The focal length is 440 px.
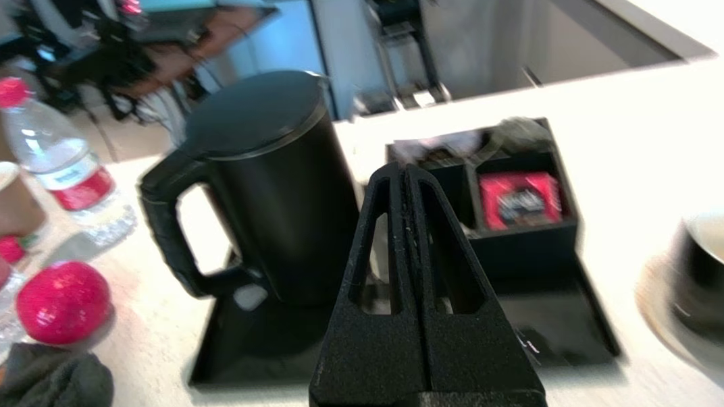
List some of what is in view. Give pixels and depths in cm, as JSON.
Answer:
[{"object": "red ball", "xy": [63, 302], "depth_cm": 41.2}, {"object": "matte black kettle", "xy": [269, 182], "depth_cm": 32.9}]

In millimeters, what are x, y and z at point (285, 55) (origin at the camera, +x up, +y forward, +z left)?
(619, 1838, 320)

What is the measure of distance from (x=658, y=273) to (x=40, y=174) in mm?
647

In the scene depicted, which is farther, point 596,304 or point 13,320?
point 13,320

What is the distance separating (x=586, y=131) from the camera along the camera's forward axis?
1.884 ft

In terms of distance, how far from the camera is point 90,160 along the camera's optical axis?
0.504 metres

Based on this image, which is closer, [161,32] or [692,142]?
[692,142]

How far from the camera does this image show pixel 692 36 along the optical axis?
0.703m

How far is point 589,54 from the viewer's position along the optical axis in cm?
99.3

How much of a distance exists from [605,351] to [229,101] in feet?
1.233

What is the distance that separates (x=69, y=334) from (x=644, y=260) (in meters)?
0.567

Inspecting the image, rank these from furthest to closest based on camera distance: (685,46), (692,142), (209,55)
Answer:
1. (209,55)
2. (685,46)
3. (692,142)

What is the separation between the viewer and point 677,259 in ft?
1.073

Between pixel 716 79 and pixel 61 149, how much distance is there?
85.0cm

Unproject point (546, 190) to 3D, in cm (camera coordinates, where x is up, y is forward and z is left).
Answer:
(1.2, 40.0, -16.9)

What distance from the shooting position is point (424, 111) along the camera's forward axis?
0.658m

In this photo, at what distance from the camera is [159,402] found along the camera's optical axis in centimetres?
38.9

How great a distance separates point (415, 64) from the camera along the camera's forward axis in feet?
4.917
